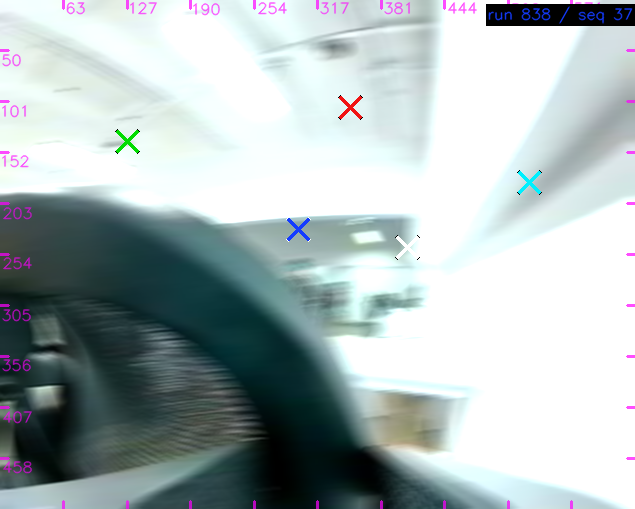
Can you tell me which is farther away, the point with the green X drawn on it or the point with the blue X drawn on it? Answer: The point with the blue X drawn on it
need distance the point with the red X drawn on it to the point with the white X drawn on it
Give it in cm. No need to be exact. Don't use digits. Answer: Three hundred nine centimetres
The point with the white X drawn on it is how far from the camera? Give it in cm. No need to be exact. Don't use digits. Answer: Five hundred twenty centimetres
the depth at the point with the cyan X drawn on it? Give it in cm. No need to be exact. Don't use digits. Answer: Sixty-one centimetres
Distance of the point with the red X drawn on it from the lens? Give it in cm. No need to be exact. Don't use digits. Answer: Three hundred one centimetres
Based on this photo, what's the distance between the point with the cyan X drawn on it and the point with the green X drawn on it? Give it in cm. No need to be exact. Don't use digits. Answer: Five hundred twenty-three centimetres
